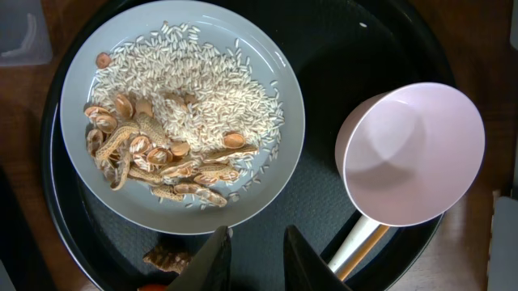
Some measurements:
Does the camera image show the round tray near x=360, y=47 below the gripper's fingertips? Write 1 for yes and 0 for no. 0.
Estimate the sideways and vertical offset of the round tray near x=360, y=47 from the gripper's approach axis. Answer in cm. Go 8.8 centimetres to the right and 4.9 centimetres up.
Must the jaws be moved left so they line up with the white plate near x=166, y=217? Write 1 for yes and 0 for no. 1
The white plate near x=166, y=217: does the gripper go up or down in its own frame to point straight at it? It's down in the gripper's frame.
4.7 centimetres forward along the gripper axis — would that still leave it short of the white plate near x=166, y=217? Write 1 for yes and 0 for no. 1
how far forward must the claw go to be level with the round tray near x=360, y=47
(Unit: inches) 6.8 inches along the approach axis.
